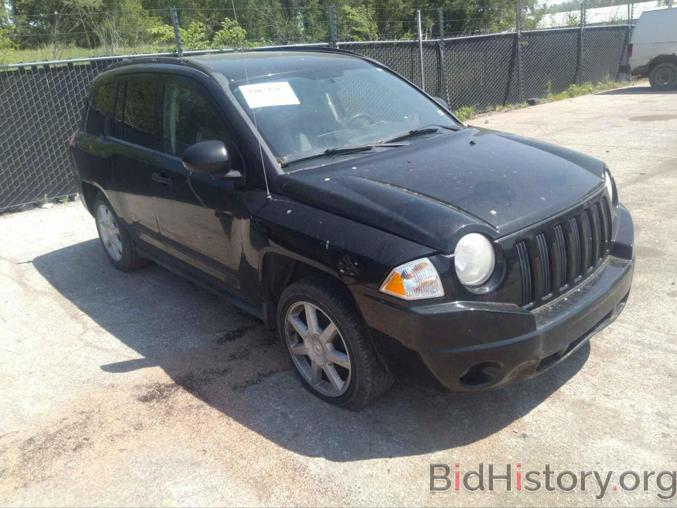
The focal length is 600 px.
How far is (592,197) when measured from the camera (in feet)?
10.7

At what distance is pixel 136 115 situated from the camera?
4639 millimetres

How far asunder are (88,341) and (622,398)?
11.6 feet

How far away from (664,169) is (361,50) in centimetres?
566

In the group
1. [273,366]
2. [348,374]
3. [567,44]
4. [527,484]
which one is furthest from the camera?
[567,44]

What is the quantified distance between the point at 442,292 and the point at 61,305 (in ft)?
12.1

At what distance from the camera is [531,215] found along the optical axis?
9.59 ft

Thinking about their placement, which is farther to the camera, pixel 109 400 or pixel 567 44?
pixel 567 44

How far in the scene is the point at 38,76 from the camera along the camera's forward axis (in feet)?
25.3

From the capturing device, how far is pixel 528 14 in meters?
32.1

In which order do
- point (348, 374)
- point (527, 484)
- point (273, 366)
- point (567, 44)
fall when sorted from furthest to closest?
point (567, 44) → point (273, 366) → point (348, 374) → point (527, 484)

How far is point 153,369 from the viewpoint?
3.91 metres

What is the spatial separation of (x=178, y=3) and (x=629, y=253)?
45.0 m

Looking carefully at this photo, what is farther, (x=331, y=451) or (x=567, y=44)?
(x=567, y=44)

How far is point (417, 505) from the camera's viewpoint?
2.64m

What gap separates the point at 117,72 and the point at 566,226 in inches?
153

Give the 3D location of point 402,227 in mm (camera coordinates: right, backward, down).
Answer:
(293, -2777, -120)

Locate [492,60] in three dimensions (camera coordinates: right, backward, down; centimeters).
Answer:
(353, -1382, -446)

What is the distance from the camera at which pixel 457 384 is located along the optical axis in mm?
2826

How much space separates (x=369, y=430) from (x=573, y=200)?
1.60 meters

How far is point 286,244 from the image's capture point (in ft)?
10.5

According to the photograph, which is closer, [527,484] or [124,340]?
[527,484]

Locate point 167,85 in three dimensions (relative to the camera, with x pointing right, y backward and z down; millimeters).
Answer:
(-1200, -4203, -1181)
